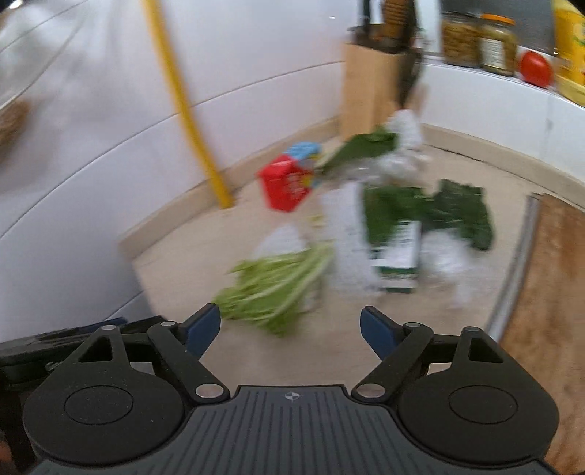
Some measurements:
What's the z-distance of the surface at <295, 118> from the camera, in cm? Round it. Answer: approximately 52 cm
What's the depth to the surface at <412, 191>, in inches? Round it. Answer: approximately 12 in
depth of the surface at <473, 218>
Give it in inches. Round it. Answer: approximately 10 in
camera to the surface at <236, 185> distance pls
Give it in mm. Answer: approximately 477 mm
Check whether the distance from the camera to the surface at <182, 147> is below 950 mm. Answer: yes
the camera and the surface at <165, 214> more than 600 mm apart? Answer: no
